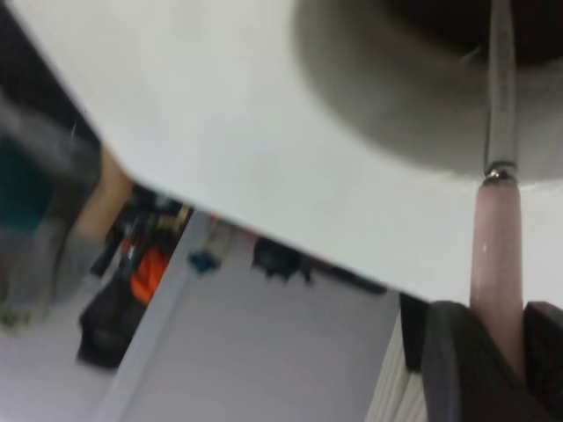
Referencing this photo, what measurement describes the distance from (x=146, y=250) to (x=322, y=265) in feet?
6.789

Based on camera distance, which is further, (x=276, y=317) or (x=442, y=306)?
(x=276, y=317)

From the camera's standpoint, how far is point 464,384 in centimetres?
9.2

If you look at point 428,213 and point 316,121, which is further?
point 428,213

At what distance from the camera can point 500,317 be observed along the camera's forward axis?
0.357ft

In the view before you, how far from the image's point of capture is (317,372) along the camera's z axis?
1349 millimetres

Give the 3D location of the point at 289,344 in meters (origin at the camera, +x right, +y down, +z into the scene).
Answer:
(0.006, 0.324, 1.377)

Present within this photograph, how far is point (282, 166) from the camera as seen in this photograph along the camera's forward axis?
1.459 ft

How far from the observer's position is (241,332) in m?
1.405

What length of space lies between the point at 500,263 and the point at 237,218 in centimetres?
54.5

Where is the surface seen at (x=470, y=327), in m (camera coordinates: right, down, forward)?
(0.037, 0.022, 0.110)

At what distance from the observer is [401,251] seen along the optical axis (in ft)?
1.696

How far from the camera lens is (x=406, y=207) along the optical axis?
41.8 cm

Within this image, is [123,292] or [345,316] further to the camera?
[123,292]

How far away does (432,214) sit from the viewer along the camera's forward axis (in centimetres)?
41.2

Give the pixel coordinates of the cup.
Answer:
(396, 106)

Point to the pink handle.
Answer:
(498, 255)

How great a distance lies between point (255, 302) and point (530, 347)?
1327 millimetres

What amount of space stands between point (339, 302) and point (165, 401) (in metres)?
0.511
